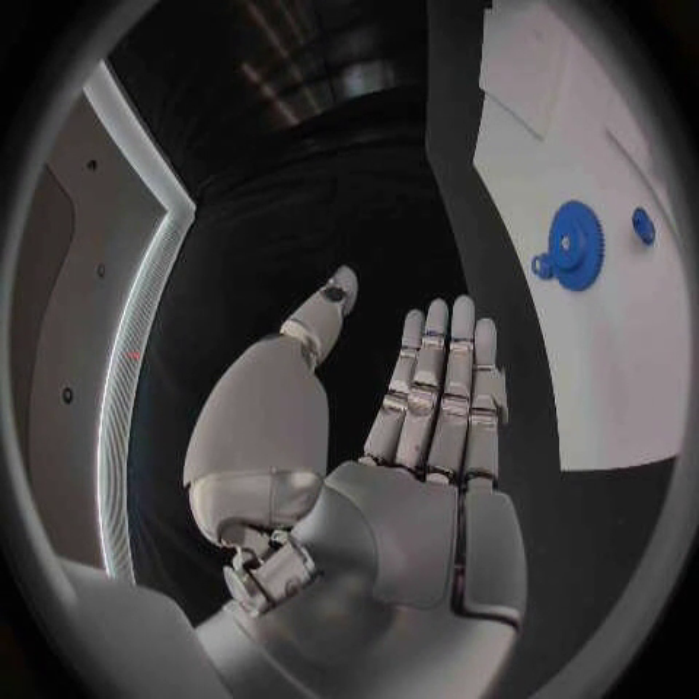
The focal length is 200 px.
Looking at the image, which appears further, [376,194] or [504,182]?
[376,194]

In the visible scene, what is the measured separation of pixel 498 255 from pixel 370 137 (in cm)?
115.9

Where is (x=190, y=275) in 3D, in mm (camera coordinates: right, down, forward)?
(-1117, -408, 1049)

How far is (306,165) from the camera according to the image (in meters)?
1.06

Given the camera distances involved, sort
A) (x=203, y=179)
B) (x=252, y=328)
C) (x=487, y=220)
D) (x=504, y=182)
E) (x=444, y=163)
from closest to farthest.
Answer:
(x=504, y=182) → (x=487, y=220) → (x=444, y=163) → (x=252, y=328) → (x=203, y=179)

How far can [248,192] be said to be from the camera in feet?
3.75

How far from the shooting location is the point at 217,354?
0.79m

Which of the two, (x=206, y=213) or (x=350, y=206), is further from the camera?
(x=206, y=213)

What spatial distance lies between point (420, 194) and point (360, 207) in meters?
0.29

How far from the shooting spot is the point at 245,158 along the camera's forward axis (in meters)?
1.02

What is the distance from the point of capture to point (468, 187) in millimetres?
301

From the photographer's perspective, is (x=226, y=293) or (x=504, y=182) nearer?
(x=504, y=182)

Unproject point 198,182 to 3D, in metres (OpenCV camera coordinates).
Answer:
(-1.267, -1.102, 1.103)

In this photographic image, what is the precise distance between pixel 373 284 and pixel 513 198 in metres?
0.56

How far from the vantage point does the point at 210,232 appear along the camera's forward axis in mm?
1131

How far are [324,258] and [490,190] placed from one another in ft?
2.23

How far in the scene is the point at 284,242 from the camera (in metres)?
0.89

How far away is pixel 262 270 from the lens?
2.865 ft

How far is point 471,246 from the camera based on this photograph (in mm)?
349

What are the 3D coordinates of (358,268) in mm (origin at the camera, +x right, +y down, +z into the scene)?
(23, -251, 738)

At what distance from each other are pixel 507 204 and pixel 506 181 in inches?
0.99

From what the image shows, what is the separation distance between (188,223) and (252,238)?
0.98 metres

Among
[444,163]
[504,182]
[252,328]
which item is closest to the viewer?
[504,182]
